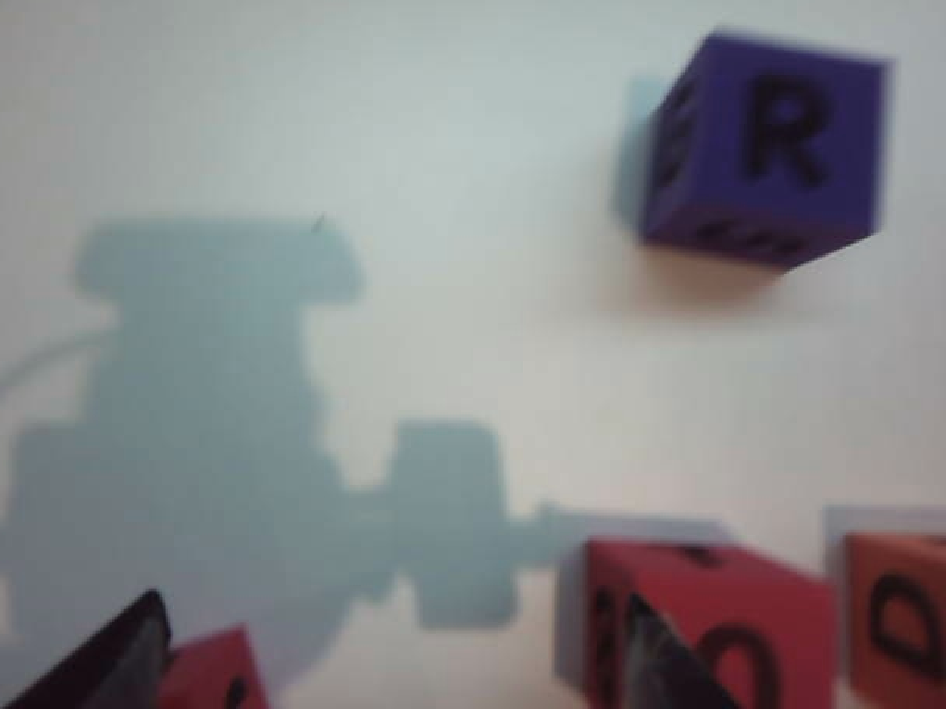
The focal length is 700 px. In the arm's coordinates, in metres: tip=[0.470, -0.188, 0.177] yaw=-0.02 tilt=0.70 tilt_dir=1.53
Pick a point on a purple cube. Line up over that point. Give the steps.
Purple cube: pixel (767, 129)
Where the gripper would land: (424, 539)
Error right in the image ≈ 0.089 m
Error up in the image ≈ 0.111 m
Image right, in the arm's axes = (cos(yaw), sin(yaw)) = (cos(-0.02), sin(-0.02)) = (1.000, -0.020)
Image up, in the arm's axes = (-sin(yaw), cos(yaw)) = (0.020, 1.000)
Move = error right × image right + error up × image up = 0.089 × (1.000, -0.020) + 0.111 × (0.020, 1.000) = (0.091, 0.109) m
Target = tip + move = (0.470, -0.188) + (0.091, 0.109) = (0.561, -0.079) m
Distance to move = √(0.091² + 0.109²) = 0.142 m
Lined up to begin with (within 0.02 m)? 0.142 ≥ 0.02, so no
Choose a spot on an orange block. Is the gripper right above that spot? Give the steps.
Orange block: pixel (895, 569)
Where the gripper would land: (424, 539)
Error right in the image ≈ 0.134 m
Error up in the image ≈ -0.004 m
Image right, in the arm's axes = (cos(yaw), sin(yaw)) = (cos(-0.02), sin(-0.02)) = (1.000, -0.020)
Image up, in the arm's axes = (-sin(yaw), cos(yaw)) = (0.020, 1.000)
Move = error right × image right + error up × image up = 0.134 × (1.000, -0.020) + (-0.004) × (0.020, 1.000) = (0.134, -0.007) m
Target = tip + move = (0.470, -0.188) + (0.134, -0.007) = (0.604, -0.195) m
Distance to move = √(0.134² + (-0.007)²) = 0.134 m
Lined up (within 0.02 m)? 0.134 ≥ 0.02, so no
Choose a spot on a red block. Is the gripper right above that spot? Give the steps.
Red block: pixel (753, 616)
Where the gripper would land: (424, 539)
Error right in the image ≈ 0.081 m
Error up in the image ≈ -0.012 m
Image right, in the arm's axes = (cos(yaw), sin(yaw)) = (cos(-0.02), sin(-0.02)) = (1.000, -0.020)
Image up, in the arm's axes = (-sin(yaw), cos(yaw)) = (0.020, 1.000)
Move = error right × image right + error up × image up = 0.081 × (1.000, -0.020) + (-0.012) × (0.020, 1.000) = (0.081, -0.014) m
Target = tip + move = (0.470, -0.188) + (0.081, -0.014) = (0.551, -0.202) m
Distance to move = √(0.081² + (-0.014)²) = 0.082 m
Lined up (within 0.02 m)? 0.082 ≥ 0.02, so no
